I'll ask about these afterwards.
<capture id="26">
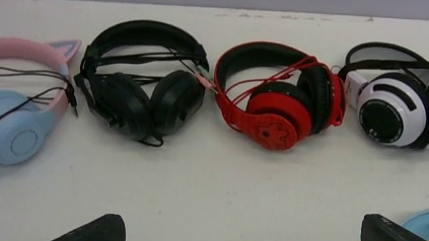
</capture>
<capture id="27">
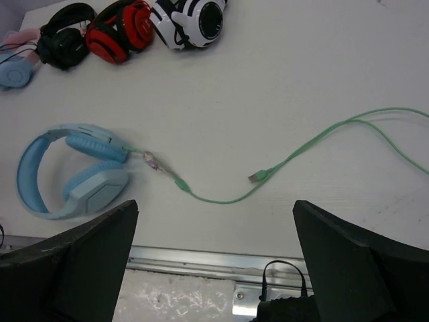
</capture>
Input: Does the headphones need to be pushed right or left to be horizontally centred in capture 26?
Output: left
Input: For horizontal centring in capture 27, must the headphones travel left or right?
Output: right
